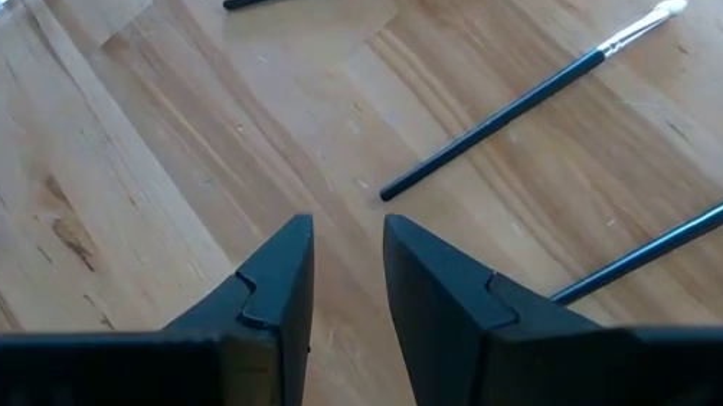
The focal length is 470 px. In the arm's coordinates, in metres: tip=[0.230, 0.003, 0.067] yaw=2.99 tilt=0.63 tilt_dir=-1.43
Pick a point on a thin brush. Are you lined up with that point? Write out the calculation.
Thin brush: at (668, 7)
Going straight down, the gripper lands at: (380, 246)
Offset right in the image ~ 0.121 m
Offset up in the image ~ 0.095 m
Image right, in the arm's axes = (cos(yaw), sin(yaw)) = (cos(2.99), sin(2.99)) = (-0.989, 0.151)
Image up, in the arm's axes = (-sin(yaw), cos(yaw)) = (-0.151, -0.989)
Move = offset right * image right + offset up * image up = 0.121 * (-0.989, 0.151) + 0.095 * (-0.151, -0.989) = (-0.134, -0.076) m
Target = tip + move = (0.230, 0.003) + (-0.134, -0.076) = (0.096, -0.073) m
Length of the move = sqrt((-0.134)**2 + (-0.076)**2) = 0.154 m
Lined up (within 0.02 m)? 0.154 >= 0.02, so no
